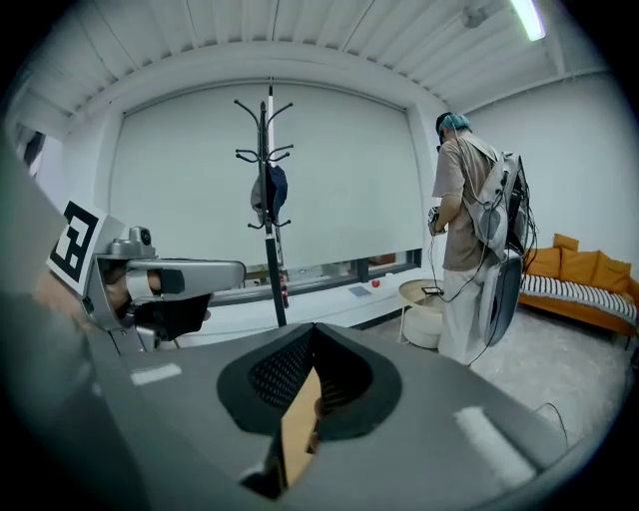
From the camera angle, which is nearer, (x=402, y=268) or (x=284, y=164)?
(x=284, y=164)

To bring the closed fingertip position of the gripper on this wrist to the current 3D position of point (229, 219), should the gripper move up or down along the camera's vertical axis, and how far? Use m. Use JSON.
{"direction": "up", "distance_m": 0.334}

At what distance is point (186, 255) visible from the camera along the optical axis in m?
1.035

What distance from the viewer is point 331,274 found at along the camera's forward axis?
1600 mm

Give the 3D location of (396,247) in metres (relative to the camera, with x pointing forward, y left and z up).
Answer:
(1.556, -0.887, 0.075)

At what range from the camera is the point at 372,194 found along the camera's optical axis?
4.628 ft

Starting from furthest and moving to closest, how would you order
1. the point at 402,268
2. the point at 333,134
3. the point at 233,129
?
the point at 402,268, the point at 333,134, the point at 233,129

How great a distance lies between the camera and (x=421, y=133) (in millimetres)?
1349

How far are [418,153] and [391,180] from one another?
657mm

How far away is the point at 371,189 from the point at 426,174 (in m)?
0.835

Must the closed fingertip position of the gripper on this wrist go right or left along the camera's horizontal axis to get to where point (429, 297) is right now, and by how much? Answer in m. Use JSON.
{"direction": "right", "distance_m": 0.861}

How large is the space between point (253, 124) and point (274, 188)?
97.5cm

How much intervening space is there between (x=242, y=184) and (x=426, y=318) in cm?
189.4

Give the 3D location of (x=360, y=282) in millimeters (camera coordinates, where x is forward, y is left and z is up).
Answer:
(1550, -467, -311)

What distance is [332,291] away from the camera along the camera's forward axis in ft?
4.667

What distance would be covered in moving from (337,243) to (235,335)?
117.9 cm

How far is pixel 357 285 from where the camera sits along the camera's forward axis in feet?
4.934

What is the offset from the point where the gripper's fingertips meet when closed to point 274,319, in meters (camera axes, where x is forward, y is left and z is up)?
(0.986, 0.327, -0.462)

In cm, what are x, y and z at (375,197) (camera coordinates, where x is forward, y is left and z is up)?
(142.3, -60.0, 57.9)

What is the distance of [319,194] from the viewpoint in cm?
127.6

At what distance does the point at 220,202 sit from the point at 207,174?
0.920 feet

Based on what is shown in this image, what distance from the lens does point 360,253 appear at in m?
1.445

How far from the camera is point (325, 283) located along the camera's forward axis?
59.55 inches

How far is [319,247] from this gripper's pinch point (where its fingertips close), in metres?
1.232

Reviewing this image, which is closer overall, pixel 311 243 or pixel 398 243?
pixel 311 243

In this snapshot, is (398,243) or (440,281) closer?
(440,281)

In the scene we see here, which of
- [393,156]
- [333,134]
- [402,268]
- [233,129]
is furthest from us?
[402,268]
